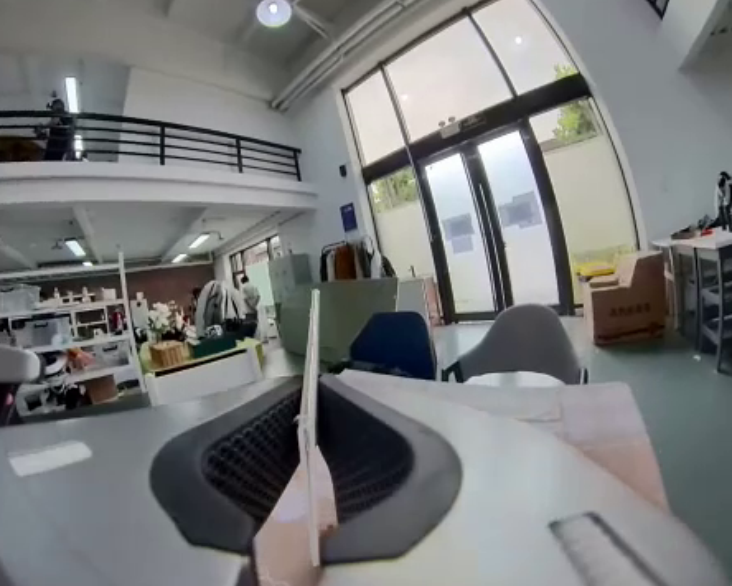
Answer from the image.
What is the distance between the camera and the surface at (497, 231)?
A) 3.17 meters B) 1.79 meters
A
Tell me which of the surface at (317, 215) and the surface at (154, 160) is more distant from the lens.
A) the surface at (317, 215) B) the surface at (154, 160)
A
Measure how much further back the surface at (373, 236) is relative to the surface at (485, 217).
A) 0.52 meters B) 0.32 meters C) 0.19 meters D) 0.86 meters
D
